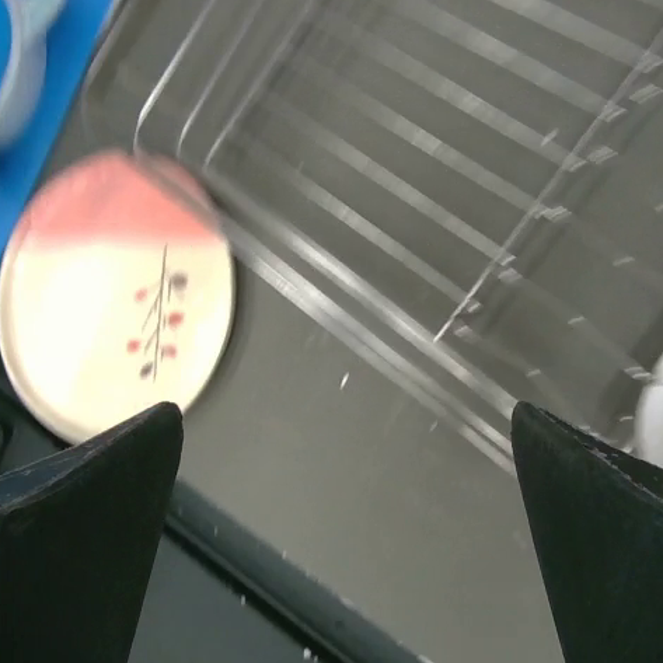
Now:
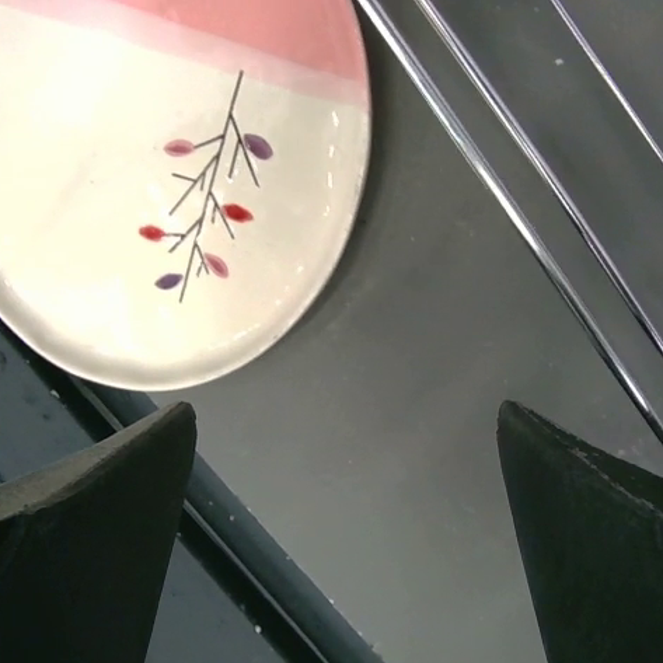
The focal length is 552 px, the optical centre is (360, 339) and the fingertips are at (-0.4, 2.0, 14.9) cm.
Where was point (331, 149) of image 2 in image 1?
[215, 267]
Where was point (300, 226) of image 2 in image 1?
[207, 312]
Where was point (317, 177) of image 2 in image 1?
[211, 283]
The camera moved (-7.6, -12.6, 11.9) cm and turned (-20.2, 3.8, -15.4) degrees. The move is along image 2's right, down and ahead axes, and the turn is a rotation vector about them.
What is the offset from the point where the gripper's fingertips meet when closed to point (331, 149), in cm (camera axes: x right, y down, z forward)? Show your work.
In image 1: (215, 267)
Lens distortion: small
Corrected for the turn = (215, 267) rotated by (20.2, -3.8, 15.4) degrees = (210, -1)
Parallax in y = -1 - 149 = -150 px
Pixels from centre = -1 - 339 = -340 px
Depth = (focal length · move down - pixels from centre · move ahead) / parallax = (552 · (-12.6) - (-340) · 11.9) / (-150) = (-6955.2 - (-4046)) / (-150) = -2909.2 / (-150) = 19.4 cm
Right of the camera = (x - centre x) · depth / focal length = (331 - 360) · 19.4 / 552 = -1.0 cm
Down from the camera = (y - centre y) · depth / focal length = (149 - 339) · 19.4 / 552 = -6.7 cm
From the fingertips = (right, down, depth) - fingertips = (-1.0, -6.7, 19.4) - (-0.4, 2.0, 14.9) = (-0.6, -8.7, 4.5) cm
Between the fingers? no
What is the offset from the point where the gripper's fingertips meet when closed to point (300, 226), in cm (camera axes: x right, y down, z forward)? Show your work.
In image 1: (207, 312)
Lens distortion: small
Corrected for the turn = (207, 312) rotated by (20.2, -3.8, 15.4) degrees = (192, 52)
Parallax in y = 52 - 226 = -174 px
Pixels from centre = 52 - 339 = -287 px
Depth = (focal length · move down - pixels from centre · move ahead) / parallax = (552 · (-12.6) - (-287) · 11.9) / (-174) = (-6955.2 - (-3415.3)) / (-174) = -3539.9 / (-174) = 20.3 cm
Right of the camera = (x - centre x) · depth / focal length = (300 - 360) · 20.3 / 552 = -2.2 cm
Down from the camera = (y - centre y) · depth / focal length = (226 - 339) · 20.3 / 552 = -4.2 cm
From the fingertips = (right, down, depth) - fingertips = (-2.2, -4.2, 20.3) - (-0.4, 2.0, 14.9) = (-1.8, -6.2, 5.4) cm
Between the fingers? no
